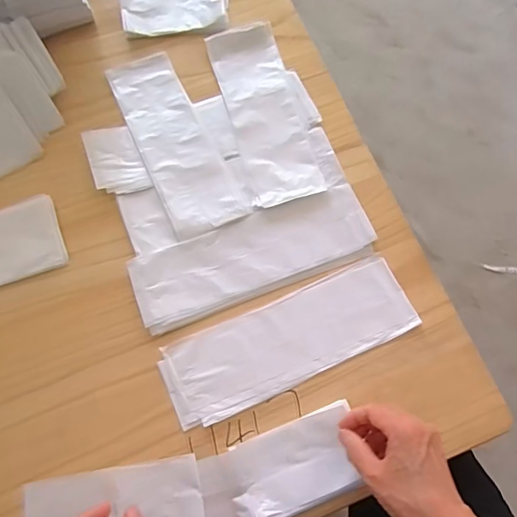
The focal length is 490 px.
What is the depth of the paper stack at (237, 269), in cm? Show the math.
Opposite edges: (136, 300), (365, 212)
True span ≈ 26.6 cm
Span in the image = √((365 − 136)² + (300 − 212)²) = 245 px
Distance = focal length × true span ÷ span in the image = 490 × 26.6 ÷ 245 = 53.2 cm
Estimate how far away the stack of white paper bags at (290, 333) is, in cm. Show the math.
Opposite edges: (170, 399), (404, 292)
True span ≈ 26.9 cm
Span in the image = √((404 − 170)² + (399 − 292)²) = 257 px
Distance = focal length × true span ÷ span in the image = 490 × 26.9 ÷ 257 = 51.3 cm
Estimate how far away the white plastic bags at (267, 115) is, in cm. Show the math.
Opposite edges: (242, 27), (294, 200)
True span ≈ 21.4 cm
Span in the image = √((294 − 242)² + (200 − 27)²) = 181 px
Distance = focal length × true span ÷ span in the image = 490 × 21.4 ÷ 181 = 57.9 cm
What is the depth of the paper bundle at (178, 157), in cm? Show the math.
Opposite edges: (139, 60), (217, 228)
True span ≈ 21.6 cm
Span in the image = √((217 − 139)² + (228 − 60)²) = 185 px
Distance = focal length × true span ÷ span in the image = 490 × 21.6 ÷ 185 = 57.2 cm
